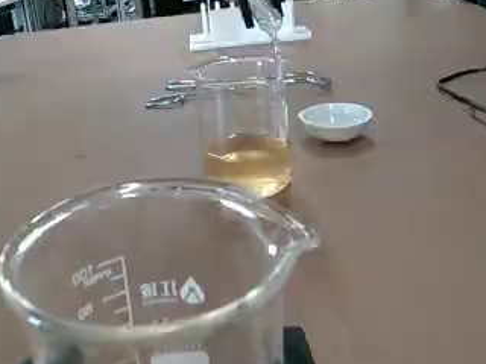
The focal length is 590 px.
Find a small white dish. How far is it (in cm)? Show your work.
Location: (331, 122)
Edges: (302, 122), (369, 122)
Apparent size = 369 − 302 = 67 px
Real size ≈ 6.0 cm
Distance from the camera = focal length × real size / apparent size = 590 × 6.0 / 67 = 52.8 cm
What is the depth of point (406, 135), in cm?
55.4
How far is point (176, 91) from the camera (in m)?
0.79
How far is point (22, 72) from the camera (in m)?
1.05
